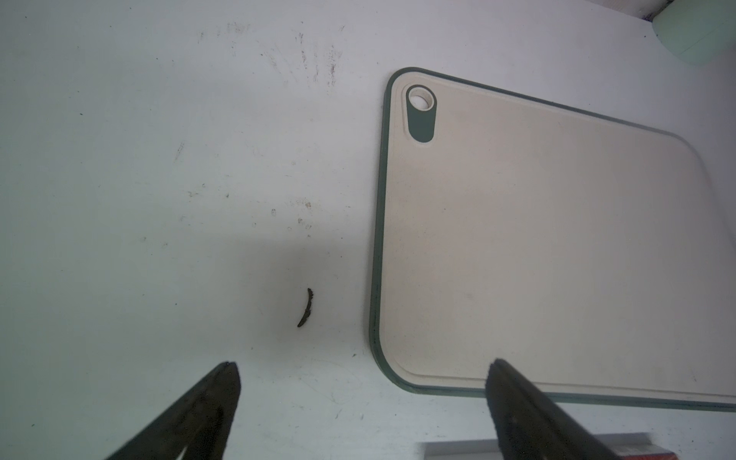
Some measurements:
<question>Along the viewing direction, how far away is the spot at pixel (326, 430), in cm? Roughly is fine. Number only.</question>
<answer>17</answer>
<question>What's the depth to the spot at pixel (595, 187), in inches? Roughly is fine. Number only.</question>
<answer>11</answer>
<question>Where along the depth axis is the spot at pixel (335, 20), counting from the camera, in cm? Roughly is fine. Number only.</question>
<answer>28</answer>
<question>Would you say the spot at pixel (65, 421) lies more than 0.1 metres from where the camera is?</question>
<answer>Yes.</answer>
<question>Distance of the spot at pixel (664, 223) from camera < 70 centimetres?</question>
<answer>Yes.</answer>
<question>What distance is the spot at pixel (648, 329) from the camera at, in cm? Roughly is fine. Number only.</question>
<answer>23</answer>
